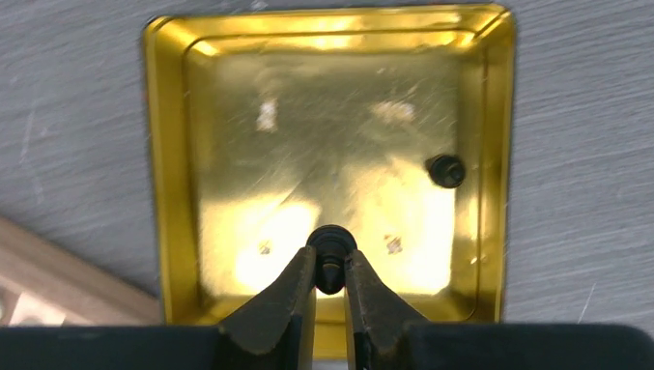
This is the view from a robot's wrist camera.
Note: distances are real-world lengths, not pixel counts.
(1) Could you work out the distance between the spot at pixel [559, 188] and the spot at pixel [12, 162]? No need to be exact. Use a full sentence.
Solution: The spot at pixel [559, 188] and the spot at pixel [12, 162] are 34 centimetres apart.
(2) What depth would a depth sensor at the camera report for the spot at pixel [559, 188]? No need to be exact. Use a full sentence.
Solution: From the lens, the spot at pixel [559, 188] is about 24 centimetres away.
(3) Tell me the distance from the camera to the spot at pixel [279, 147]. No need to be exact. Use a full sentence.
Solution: From the lens, the spot at pixel [279, 147] is about 25 centimetres away.
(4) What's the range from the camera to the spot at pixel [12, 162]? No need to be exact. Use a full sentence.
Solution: The range from the camera to the spot at pixel [12, 162] is 27 centimetres.
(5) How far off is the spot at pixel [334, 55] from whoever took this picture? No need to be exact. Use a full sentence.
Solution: The distance from the camera to the spot at pixel [334, 55] is 24 centimetres.
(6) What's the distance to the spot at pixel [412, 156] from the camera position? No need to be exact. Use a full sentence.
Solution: Looking through the camera, the spot at pixel [412, 156] is about 24 centimetres away.
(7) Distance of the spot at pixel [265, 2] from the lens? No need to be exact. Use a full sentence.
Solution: The camera sees the spot at pixel [265, 2] at a depth of 24 centimetres.
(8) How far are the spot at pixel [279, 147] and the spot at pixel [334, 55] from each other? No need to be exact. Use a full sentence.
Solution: The direct distance between the spot at pixel [279, 147] and the spot at pixel [334, 55] works out to 6 centimetres.
